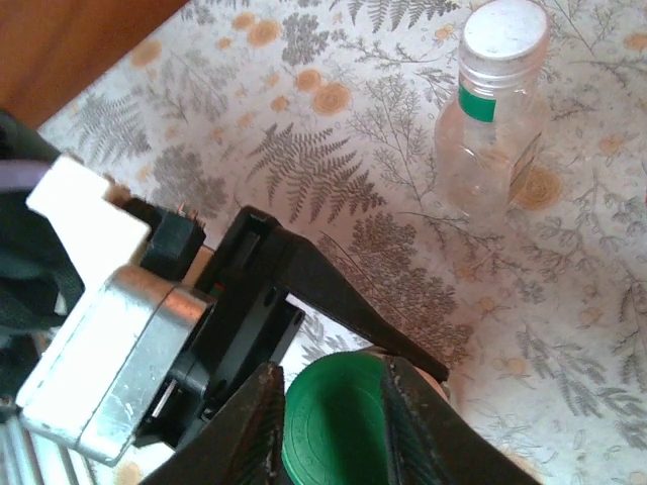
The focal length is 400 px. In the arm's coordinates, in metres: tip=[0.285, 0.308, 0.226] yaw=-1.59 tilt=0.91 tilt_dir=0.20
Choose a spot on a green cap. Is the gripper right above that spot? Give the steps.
Green cap: pixel (336, 434)
Where the gripper would land: (345, 382)
Offset right in the picture ≈ -0.004 m
Offset up in the picture ≈ -0.013 m
Picture right, in the arm's axes = (cos(yaw), sin(yaw)) = (cos(-1.59), sin(-1.59)) = (-0.019, -1.000)
Picture up, in the arm's axes = (-sin(yaw), cos(yaw)) = (1.000, -0.019)
Move = offset right × picture right + offset up × picture up = -0.004 × (-0.019, -1.000) + (-0.013) × (1.000, -0.019) = (-0.013, 0.004) m
Target = tip + move = (0.285, 0.308) + (-0.013, 0.004) = (0.272, 0.312) m
Distance to move = √((-0.013)² + 0.004²) = 0.014 m
Lined up (within 0.02 m)? 0.014 < 0.02, so yes
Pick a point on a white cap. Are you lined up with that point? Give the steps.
White cap: pixel (503, 42)
Where the gripper would land: (345, 382)
Offset right in the picture ≈ 0.071 m
Offset up in the picture ≈ 0.149 m
Picture right, in the arm's axes = (cos(yaw), sin(yaw)) = (cos(-1.59), sin(-1.59)) = (-0.019, -1.000)
Picture up, in the arm's axes = (-sin(yaw), cos(yaw)) = (1.000, -0.019)
Move = offset right × picture right + offset up × picture up = 0.071 × (-0.019, -1.000) + 0.149 × (1.000, -0.019) = (0.148, -0.074) m
Target = tip + move = (0.285, 0.308) + (0.148, -0.074) = (0.433, 0.234) m
Distance to move = √(0.148² + (-0.074)²) = 0.165 m
Lined up (within 0.02 m)? 0.165 ≥ 0.02, so no
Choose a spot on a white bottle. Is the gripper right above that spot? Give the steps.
White bottle: pixel (490, 125)
Where the gripper would land: (345, 382)
Offset right in the picture ≈ 0.067 m
Offset up in the picture ≈ 0.140 m
Picture right, in the arm's axes = (cos(yaw), sin(yaw)) = (cos(-1.59), sin(-1.59)) = (-0.019, -1.000)
Picture up, in the arm's axes = (-sin(yaw), cos(yaw)) = (1.000, -0.019)
Move = offset right × picture right + offset up × picture up = 0.067 × (-0.019, -1.000) + 0.140 × (1.000, -0.019) = (0.139, -0.070) m
Target = tip + move = (0.285, 0.308) + (0.139, -0.070) = (0.424, 0.238) m
Distance to move = √(0.139² + (-0.070)²) = 0.156 m
Lined up (within 0.02 m)? 0.156 ≥ 0.02, so no
